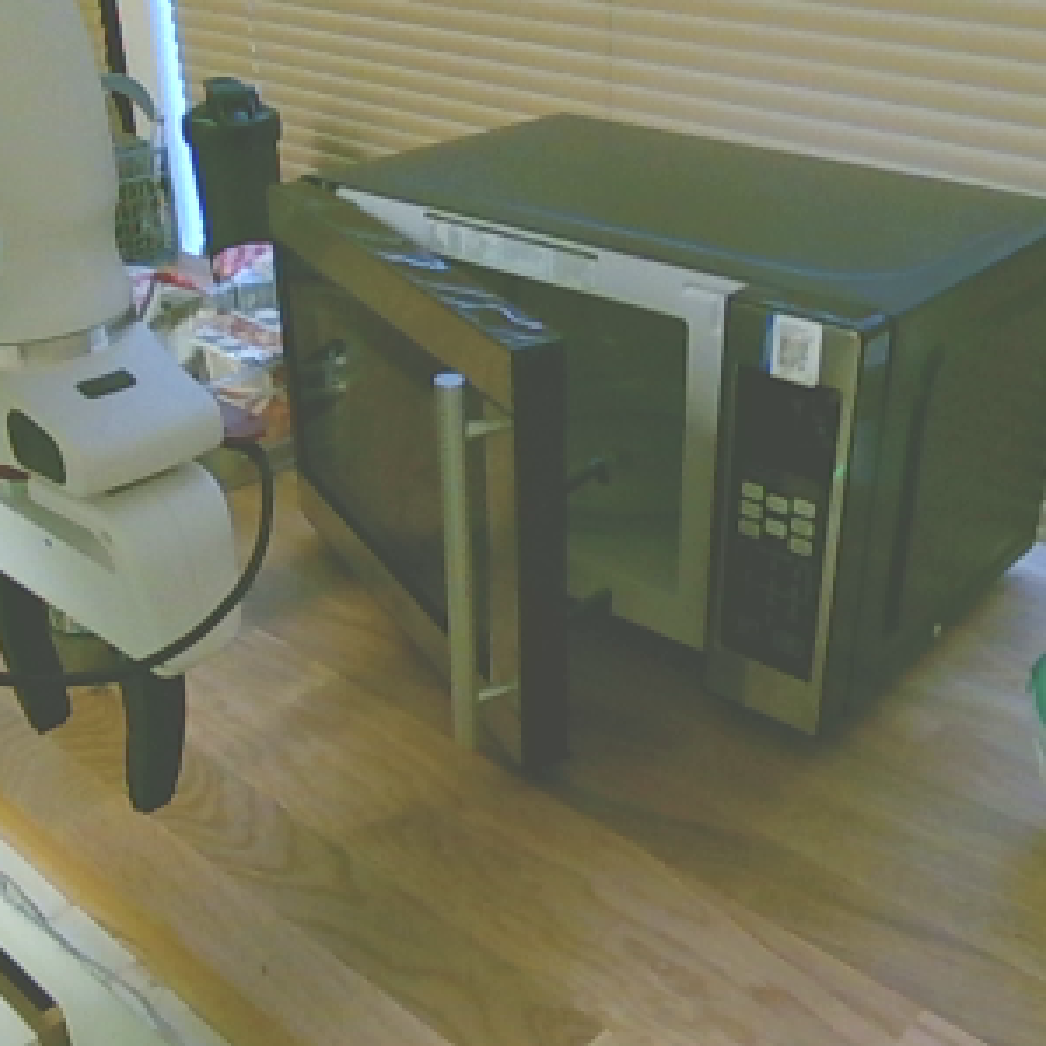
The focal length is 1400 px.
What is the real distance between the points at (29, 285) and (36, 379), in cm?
3.4
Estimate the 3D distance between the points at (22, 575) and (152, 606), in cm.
10.5
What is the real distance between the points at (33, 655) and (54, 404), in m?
0.186
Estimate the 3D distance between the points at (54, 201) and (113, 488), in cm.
10.2
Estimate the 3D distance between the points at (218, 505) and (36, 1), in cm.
18.1
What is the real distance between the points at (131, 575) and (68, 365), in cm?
8.1
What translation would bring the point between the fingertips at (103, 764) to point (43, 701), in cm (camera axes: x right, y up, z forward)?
-3.2, 2.8, 1.2
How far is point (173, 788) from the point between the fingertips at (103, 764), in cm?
4.9
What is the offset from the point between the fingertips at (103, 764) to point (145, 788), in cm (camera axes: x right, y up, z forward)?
3.2, -0.5, -4.2
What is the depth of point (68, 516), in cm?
54.3
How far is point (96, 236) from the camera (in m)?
0.513
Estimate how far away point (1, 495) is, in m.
0.578
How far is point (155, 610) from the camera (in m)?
0.515
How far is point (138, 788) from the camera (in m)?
0.604
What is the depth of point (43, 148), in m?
0.481
